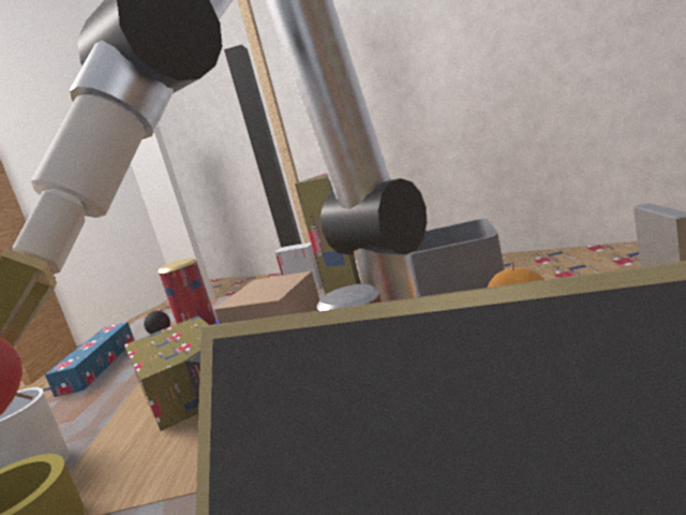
Find the depth of the ball located at (157, 322). Give it in inches. A rough figure will do.

approx. 35 inches

Find the depth of the box located at (89, 359). Give it in inches. A rough figure will do.

approx. 30 inches

Find the depth of the bin located at (458, 259). Give it in inches. A rough figure will do.

approx. 28 inches

Find the depth of the point at (136, 390). Give it in inches. A rough figure will do.

approx. 27 inches

Find the depth of the point at (430, 5). Give it in inches. A rough figure will do.

approx. 103 inches

